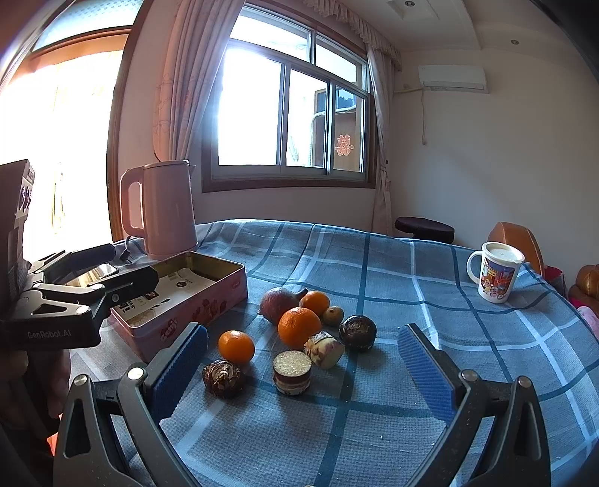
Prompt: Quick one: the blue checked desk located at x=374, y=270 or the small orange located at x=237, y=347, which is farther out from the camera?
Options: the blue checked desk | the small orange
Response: the blue checked desk

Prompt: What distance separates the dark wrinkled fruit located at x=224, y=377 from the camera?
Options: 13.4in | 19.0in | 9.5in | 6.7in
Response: 6.7in

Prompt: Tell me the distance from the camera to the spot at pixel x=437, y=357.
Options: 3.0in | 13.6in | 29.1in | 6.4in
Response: 3.0in

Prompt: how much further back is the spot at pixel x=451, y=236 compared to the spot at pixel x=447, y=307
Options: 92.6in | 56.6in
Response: 56.6in

